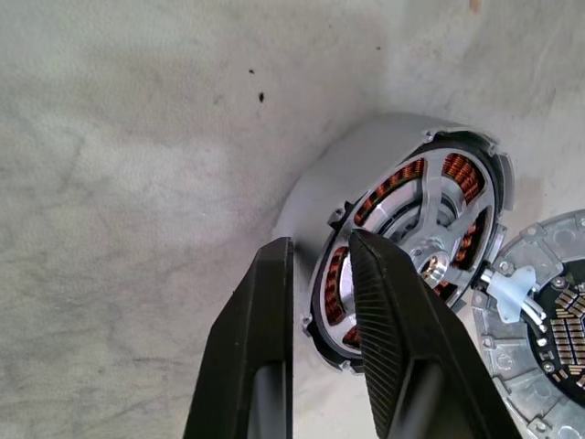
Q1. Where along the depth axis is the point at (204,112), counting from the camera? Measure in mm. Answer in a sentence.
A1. Along the camera's viewing axis, the point at (204,112) is 94 mm out.

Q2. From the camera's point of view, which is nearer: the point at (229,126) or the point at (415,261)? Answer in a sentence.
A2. In the depth comparison of the point at (229,126) and the point at (415,261), the closer one is the point at (229,126).

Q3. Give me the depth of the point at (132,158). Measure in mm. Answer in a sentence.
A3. The picture puts the point at (132,158) at a depth of 91 mm.

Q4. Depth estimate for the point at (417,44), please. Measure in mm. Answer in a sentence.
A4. The camera sees the point at (417,44) at a depth of 117 mm.

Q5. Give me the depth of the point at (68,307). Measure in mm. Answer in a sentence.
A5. From where the picture was taken, the point at (68,307) is about 100 mm away.

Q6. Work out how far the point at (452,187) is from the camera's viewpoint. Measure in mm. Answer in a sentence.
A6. Seen from the camera, the point at (452,187) lies at a depth of 116 mm.

